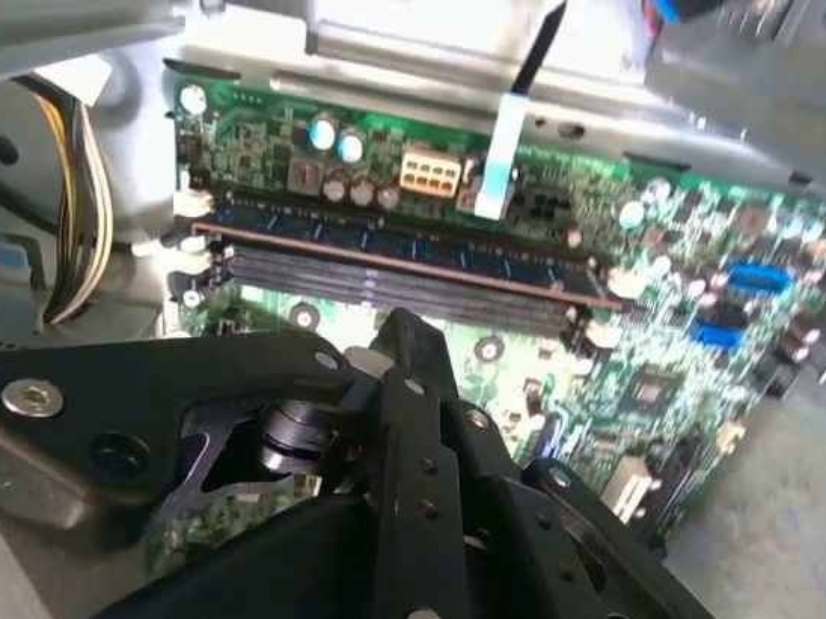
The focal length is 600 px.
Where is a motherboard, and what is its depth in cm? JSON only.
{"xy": [636, 300], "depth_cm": 22.8}
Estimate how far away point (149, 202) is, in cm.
22.1
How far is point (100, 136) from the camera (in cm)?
20.9
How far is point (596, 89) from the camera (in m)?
0.200
